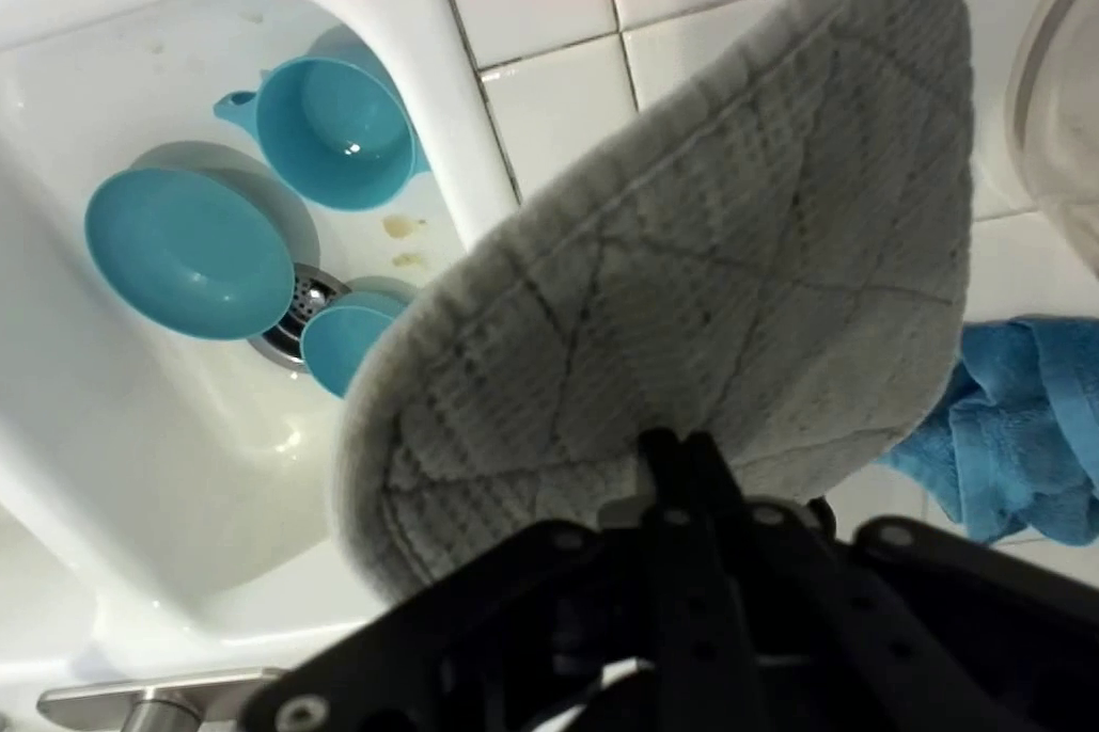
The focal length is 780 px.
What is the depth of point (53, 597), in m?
0.668
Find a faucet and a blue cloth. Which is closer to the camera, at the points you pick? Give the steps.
Faucet: at (158, 711), depth ~ 61.2 cm
Blue cloth: at (1065, 444), depth ~ 36.6 cm
Depths: 36.6 < 61.2
Closer to the camera: blue cloth
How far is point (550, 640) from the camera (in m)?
0.123
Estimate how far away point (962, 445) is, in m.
0.364
